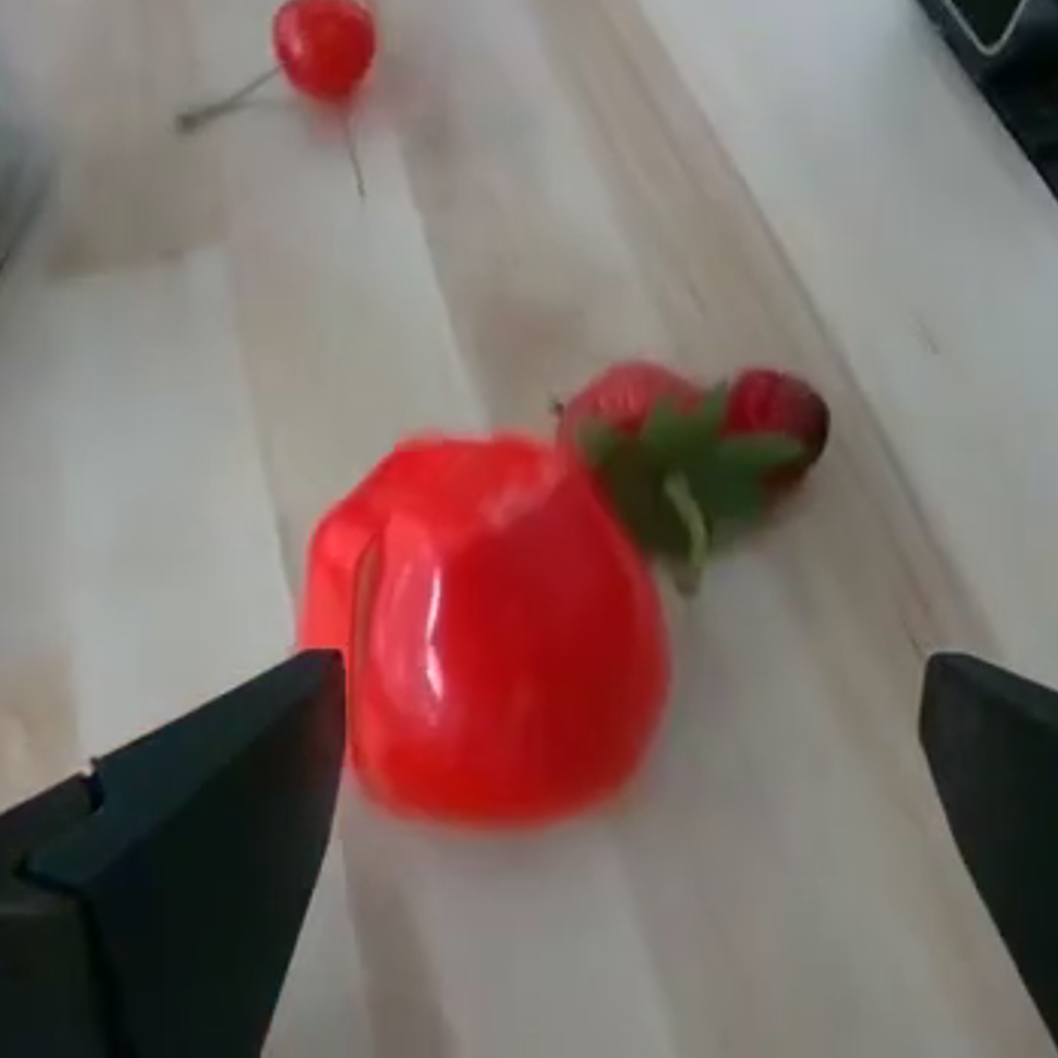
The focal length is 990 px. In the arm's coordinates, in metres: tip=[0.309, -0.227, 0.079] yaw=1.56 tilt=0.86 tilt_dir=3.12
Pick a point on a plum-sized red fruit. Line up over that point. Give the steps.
Plum-sized red fruit: pixel (477, 622)
Spot straight below the gripper: (610, 796)
Offset right in the picture: about -0.020 m
Offset up in the picture: about 0.018 m
Picture right, in the arm's axes = (cos(yaw), sin(yaw)) = (cos(1.56), sin(1.56)) = (0.011, 1.000)
Picture up, in the arm's axes = (-sin(yaw), cos(yaw)) = (-1.000, 0.011)
Move = offset right * picture right + offset up * picture up = -0.020 * (0.011, 1.000) + 0.018 * (-1.000, 0.011) = (-0.018, -0.020) m
New position = tip + move = (0.309, -0.227) + (-0.018, -0.020) = (0.291, -0.247) m
Length of the move = sqrt((-0.018)^2 + (-0.020)^2) = 0.027 m
Lined up to begin with (within 0.02 m)? 0.027 >= 0.02, so no
